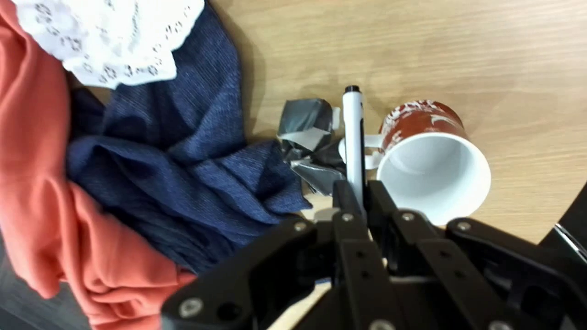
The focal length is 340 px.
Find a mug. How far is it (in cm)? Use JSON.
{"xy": [431, 165], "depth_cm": 36.9}
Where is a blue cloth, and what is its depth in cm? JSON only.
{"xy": [198, 189], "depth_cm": 40.2}
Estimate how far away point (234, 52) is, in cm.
35.1
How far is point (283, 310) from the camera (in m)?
0.11
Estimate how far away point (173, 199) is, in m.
0.40
